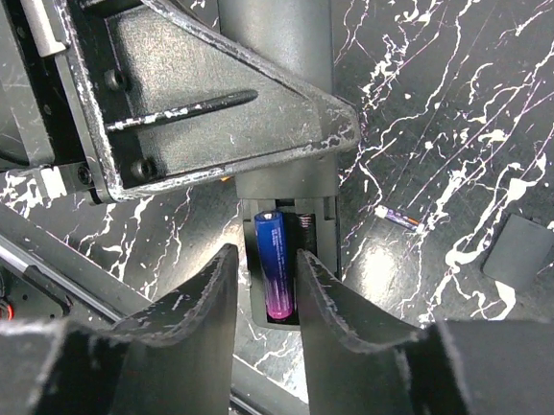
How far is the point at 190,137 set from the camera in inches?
5.05

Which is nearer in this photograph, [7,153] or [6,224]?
[7,153]

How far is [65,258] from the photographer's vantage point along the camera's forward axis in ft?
1.314

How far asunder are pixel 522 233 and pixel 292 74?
0.914 ft

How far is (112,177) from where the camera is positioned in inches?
4.68

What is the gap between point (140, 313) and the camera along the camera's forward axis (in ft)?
0.283

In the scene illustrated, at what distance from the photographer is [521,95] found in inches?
12.77

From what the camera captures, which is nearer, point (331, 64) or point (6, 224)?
point (331, 64)

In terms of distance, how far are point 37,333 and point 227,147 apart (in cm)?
9.9

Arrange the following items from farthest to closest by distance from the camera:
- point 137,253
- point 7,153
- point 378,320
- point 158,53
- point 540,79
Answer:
point 137,253, point 540,79, point 7,153, point 158,53, point 378,320

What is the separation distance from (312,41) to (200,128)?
0.047 metres

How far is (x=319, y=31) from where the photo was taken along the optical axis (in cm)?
12.2

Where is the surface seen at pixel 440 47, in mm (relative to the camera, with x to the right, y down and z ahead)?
(147, -144, 340)

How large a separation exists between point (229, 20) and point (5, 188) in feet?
1.369

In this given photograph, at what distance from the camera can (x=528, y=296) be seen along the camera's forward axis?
31.1 cm

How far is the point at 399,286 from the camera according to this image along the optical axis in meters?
0.331

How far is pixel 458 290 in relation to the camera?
1.054ft

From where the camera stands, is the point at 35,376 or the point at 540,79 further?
the point at 540,79

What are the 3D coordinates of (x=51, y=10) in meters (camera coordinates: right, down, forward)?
(-0.068, -0.060, 0.111)

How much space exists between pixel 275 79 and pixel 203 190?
26.5cm

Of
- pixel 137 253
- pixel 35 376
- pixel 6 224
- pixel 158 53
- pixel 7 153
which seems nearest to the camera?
pixel 35 376

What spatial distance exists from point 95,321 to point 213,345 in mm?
358

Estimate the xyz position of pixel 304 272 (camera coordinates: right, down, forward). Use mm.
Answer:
(9, 21, 119)
